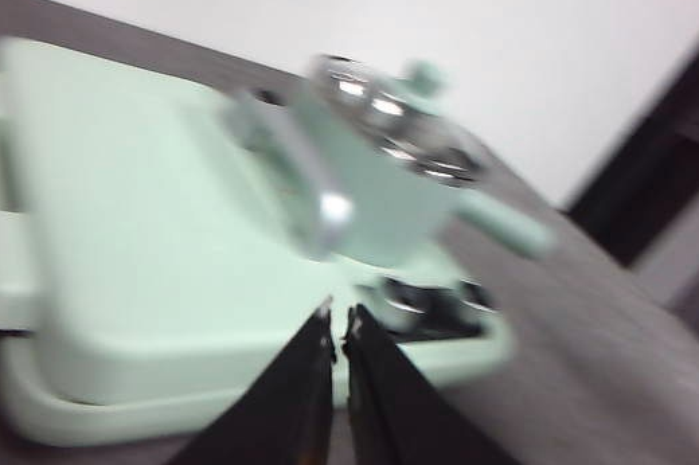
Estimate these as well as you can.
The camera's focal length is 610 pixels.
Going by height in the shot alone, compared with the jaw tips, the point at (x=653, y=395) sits lower.
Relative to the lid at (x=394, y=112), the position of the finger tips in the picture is lower.
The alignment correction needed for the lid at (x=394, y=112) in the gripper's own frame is 3.8 centimetres right and 3.9 centimetres down.
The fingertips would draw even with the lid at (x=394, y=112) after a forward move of 32.9 centimetres.
